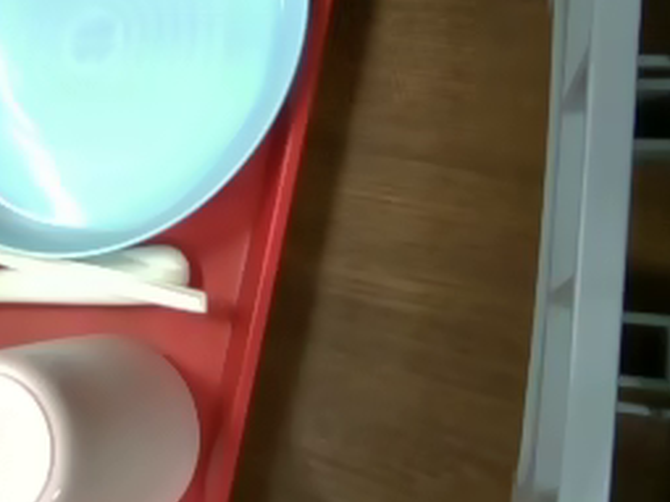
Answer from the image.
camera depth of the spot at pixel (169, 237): 32.3 centimeters.
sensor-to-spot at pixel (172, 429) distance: 29.0 centimeters.
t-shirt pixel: Not found.
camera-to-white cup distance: 23.2 centimeters.
